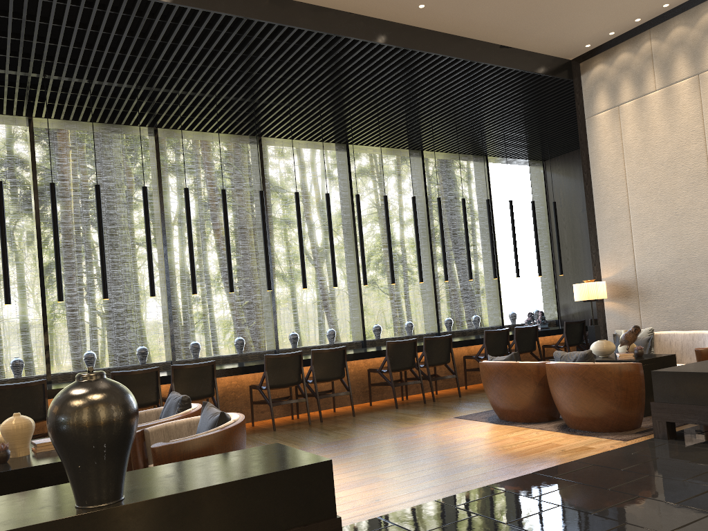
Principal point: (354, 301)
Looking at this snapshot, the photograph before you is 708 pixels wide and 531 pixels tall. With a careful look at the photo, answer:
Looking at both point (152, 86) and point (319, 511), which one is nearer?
point (319, 511)

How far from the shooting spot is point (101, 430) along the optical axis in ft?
6.94

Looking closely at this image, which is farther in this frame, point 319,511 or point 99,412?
point 319,511

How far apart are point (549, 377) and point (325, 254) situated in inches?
763

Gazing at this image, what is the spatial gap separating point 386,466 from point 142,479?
2377 millimetres

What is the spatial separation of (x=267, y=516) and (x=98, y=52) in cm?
583

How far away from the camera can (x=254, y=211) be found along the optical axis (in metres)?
8.96

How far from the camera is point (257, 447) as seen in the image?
3.00 meters

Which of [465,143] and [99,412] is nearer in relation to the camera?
[99,412]

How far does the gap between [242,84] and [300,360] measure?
3.25 metres

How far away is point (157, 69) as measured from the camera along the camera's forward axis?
6995 millimetres

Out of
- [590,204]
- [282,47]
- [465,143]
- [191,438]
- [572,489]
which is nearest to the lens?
[191,438]

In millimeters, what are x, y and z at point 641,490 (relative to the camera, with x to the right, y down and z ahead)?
(1620, 1062, 3443)

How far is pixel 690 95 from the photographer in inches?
258

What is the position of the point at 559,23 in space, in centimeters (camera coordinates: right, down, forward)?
(228, -308, 678)

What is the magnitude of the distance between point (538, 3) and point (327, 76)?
237 centimetres

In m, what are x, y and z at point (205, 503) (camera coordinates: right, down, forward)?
(-0.56, 0.76, 2.31)

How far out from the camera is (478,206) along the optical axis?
1121 cm

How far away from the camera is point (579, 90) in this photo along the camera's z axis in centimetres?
776

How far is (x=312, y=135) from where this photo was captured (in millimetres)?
9171

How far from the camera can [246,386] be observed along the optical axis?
7.37m

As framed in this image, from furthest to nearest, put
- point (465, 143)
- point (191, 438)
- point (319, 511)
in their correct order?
point (465, 143)
point (191, 438)
point (319, 511)

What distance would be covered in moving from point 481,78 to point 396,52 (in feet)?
4.80
